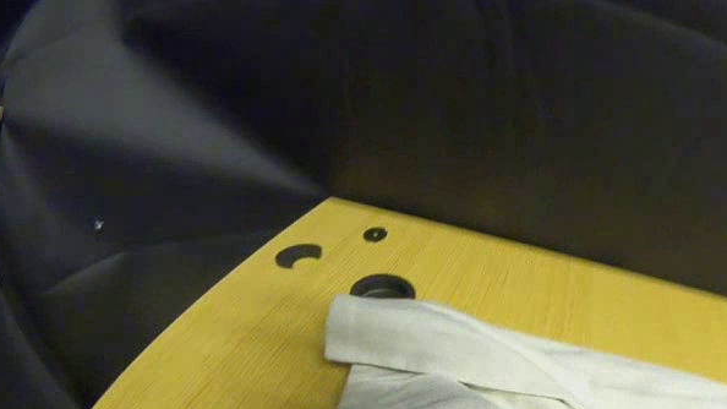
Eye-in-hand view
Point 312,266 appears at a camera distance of 35 cm.
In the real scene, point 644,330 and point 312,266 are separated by 30 cm, point to point.
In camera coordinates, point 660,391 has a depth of 18 cm.
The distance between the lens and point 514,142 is 29 cm.
